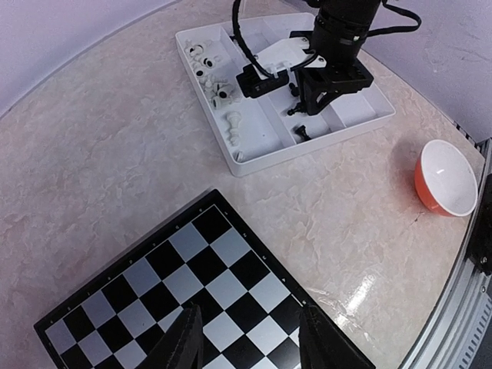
Prompt: Say which of the orange bowl at (x=447, y=188) and the white tray at (x=269, y=144) is closer to the gripper's fingertips.
Response: The white tray

